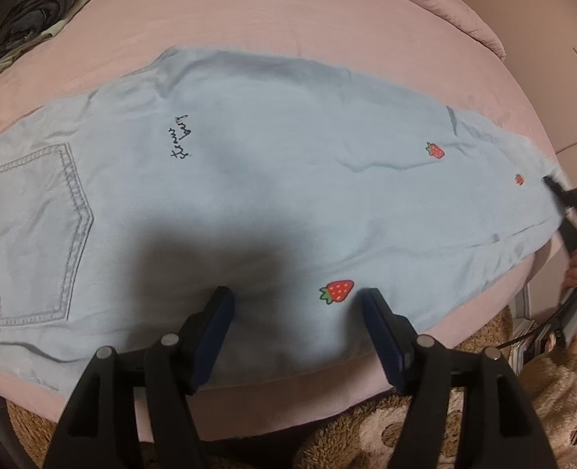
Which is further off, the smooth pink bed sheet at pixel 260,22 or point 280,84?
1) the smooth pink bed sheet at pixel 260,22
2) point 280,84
1)
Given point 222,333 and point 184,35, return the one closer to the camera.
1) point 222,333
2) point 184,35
1)
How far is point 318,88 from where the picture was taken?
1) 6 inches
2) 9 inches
1)
